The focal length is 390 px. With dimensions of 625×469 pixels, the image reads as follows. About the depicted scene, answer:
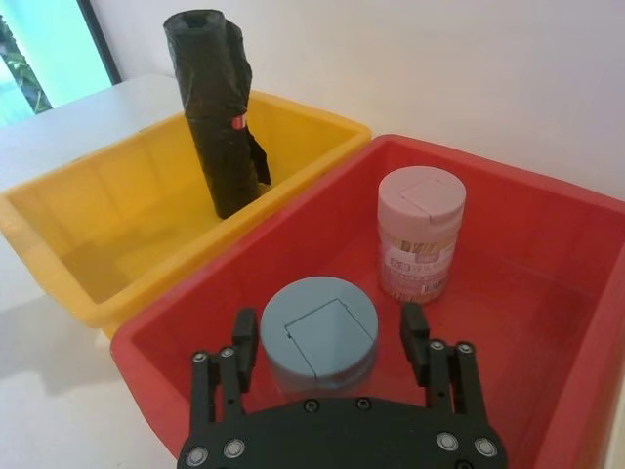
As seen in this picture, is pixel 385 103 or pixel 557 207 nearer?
pixel 557 207

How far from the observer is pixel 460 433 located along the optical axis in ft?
0.332

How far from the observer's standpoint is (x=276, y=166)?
1.287 ft

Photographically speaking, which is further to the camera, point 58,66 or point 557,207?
point 58,66

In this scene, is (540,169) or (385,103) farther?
(385,103)

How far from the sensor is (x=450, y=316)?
250mm

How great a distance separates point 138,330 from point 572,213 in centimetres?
25.0

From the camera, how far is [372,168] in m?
0.288

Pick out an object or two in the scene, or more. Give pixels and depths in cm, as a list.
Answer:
- pink-lidded jar (420, 235): 21.3 cm
- grey-blue lidded jar (321, 342): 15.2 cm
- red bin (508, 294): 25.7 cm

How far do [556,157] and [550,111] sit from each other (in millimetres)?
39

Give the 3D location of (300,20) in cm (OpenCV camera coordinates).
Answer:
(-1.5, -23.0, 40.8)

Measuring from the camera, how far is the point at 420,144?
0.285 meters

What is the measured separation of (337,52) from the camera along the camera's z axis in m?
0.401

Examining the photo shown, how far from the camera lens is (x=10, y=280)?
12.06 inches

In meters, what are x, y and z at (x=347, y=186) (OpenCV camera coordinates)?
(0.023, -0.034, 0.271)

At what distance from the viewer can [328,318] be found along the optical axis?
0.159m

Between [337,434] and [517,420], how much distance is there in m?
0.150

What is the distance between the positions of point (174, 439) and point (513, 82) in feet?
1.100
